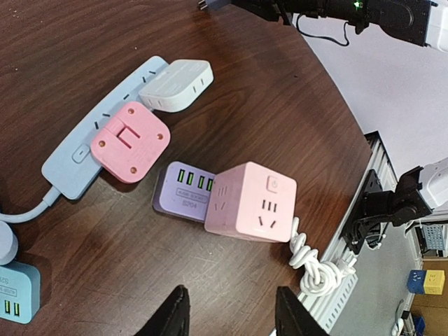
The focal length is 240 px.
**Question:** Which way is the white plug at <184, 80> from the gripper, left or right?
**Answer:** Left.

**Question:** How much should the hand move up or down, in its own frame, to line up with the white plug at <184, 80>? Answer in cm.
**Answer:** Up 8.3 centimetres.

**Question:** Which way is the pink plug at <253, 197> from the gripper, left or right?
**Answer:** Right.

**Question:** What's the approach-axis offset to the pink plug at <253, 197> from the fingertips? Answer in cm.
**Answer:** 10.1 centimetres.

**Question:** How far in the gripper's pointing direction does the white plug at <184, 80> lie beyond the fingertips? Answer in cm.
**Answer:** 15.2 centimetres.

